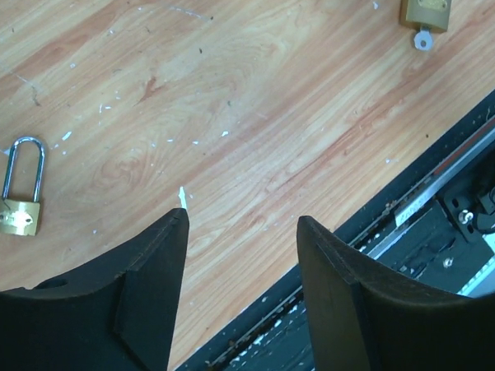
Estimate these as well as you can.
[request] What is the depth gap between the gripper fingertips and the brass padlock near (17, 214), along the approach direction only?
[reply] Approx. 6.1 cm.
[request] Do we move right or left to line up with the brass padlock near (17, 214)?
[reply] Left.
